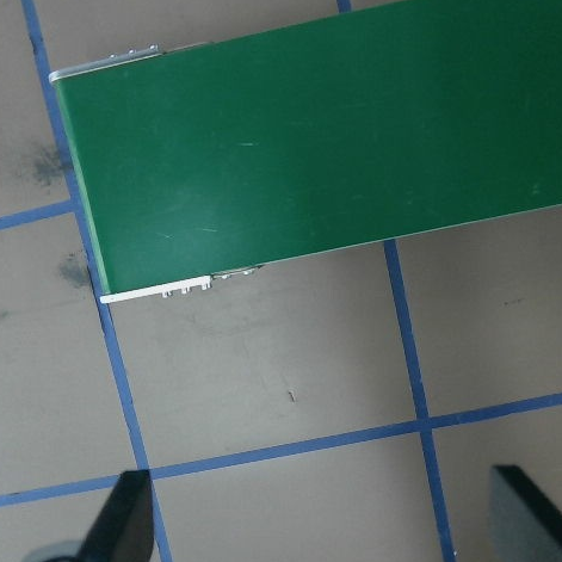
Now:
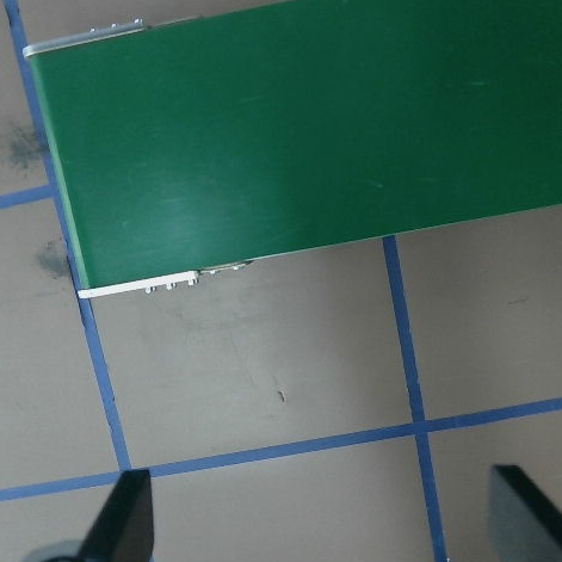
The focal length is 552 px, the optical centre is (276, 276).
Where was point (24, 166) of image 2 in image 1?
[47, 183]
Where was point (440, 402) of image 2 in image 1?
[443, 400]
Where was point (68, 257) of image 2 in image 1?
[89, 266]
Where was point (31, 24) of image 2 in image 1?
[54, 51]
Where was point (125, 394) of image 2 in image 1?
[143, 396]
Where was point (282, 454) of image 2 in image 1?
[292, 452]
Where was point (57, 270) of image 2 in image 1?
[78, 280]
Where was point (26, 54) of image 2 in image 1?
[51, 79]
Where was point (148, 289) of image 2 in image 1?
[164, 294]
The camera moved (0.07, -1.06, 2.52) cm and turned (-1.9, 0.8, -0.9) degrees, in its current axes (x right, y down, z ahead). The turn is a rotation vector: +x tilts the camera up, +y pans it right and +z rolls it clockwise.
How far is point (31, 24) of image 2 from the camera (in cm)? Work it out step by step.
In image 1: (54, 51)
Lens distortion: small
Without the rotation = (54, 51) rotated by (1.9, -0.8, 0.9) degrees = (46, 24)
Shift in x = 46 − 31 = 15 px
Pixels from centre = 46 − 276 = -230 px
Depth = (focal length × move right − pixels from centre × move ahead) / shift = (552 × 0.07 − (-230) × 2.52) / 15 = (38.64 − (-579.6)) / 15 = 618.24 / 15 = 41.2 cm
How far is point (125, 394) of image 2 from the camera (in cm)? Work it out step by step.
In image 1: (143, 396)
Lens distortion: small
Without the rotation = (143, 396) rotated by (1.9, -0.8, 0.9) degrees = (134, 375)
Shift in y = 375 − 394 = -19 px
Pixels from centre = 375 − 276 = 99 px
Depth = (focal length × move down − pixels from centre × move ahead) / shift = (552 × (-1.06) − 99 × 2.52) / (-19) = (-585.12 − 249.48) / (-19) = -834.6 / (-19) = 43.9 cm
